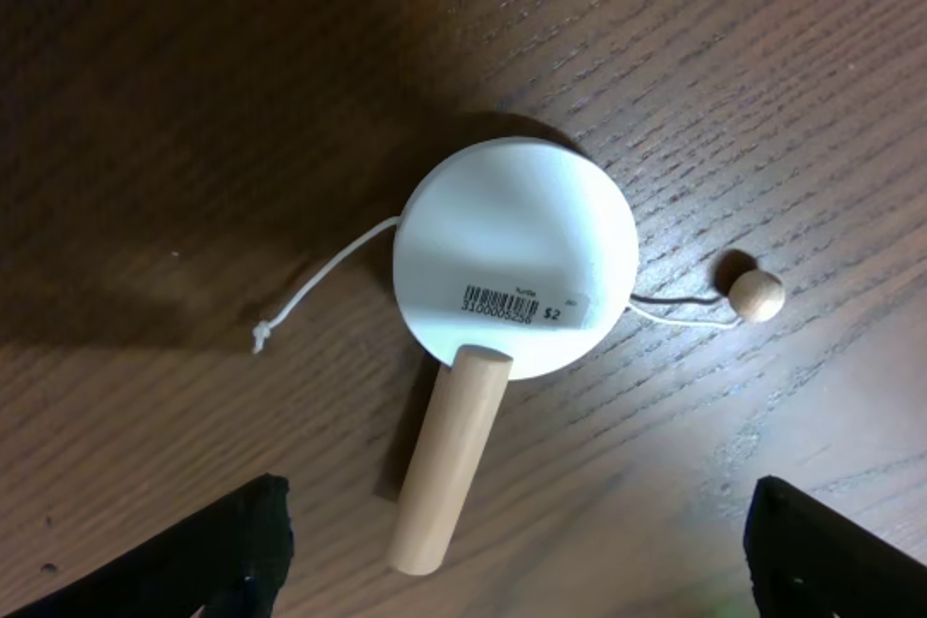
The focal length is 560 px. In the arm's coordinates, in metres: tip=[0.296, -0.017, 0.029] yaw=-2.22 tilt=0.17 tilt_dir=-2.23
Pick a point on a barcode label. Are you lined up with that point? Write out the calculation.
Barcode label: pixel (484, 301)
Going straight down, the gripper lands at: (485, 417)
Offset right in the picture ~ 0.001 m
Offset up in the picture ~ 0.026 m
Picture right, in the arm's axes = (cos(yaw), sin(yaw)) = (cos(-2.22), sin(-2.22)) = (-0.605, -0.797)
Picture up, in the arm's axes = (-sin(yaw), cos(yaw)) = (0.797, -0.605)
Move = offset right * picture right + offset up * picture up = 0.001 * (-0.605, -0.797) + 0.026 * (0.797, -0.605) = (0.020, -0.017) m
New position = tip + move = (0.296, -0.017) + (0.020, -0.017) = (0.316, -0.034) m
Length of the move = sqrt(0.020**2 + (-0.017)**2) = 0.026 m
Lined up (within 0.02 m)? 0.026 >= 0.02, so no
